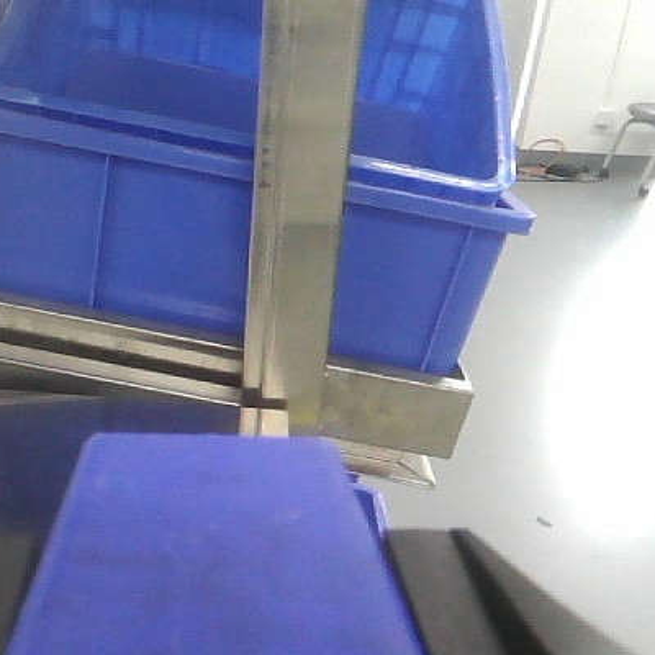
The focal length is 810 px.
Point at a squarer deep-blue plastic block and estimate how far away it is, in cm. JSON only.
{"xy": [215, 634], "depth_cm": 8.3}
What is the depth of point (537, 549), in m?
1.586
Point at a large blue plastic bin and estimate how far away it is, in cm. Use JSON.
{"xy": [141, 66], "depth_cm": 91.6}
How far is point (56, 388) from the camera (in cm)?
65.4
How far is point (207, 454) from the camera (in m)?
0.134
